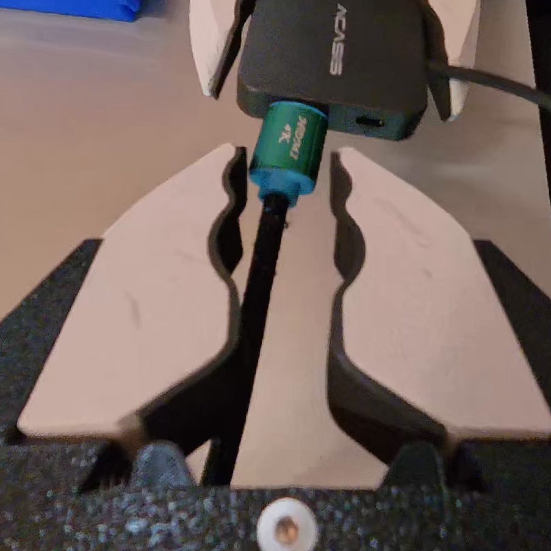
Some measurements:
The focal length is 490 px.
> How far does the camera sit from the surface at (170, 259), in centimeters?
About 8.9 cm.
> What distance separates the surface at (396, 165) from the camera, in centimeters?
That's 27.9 cm.
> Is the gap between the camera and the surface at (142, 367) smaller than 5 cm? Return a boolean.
False
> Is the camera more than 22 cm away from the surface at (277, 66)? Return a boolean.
False
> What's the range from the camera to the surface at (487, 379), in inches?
2.8 in from the camera.
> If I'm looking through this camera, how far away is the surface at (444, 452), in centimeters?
It's roughly 6.7 cm from the lens.
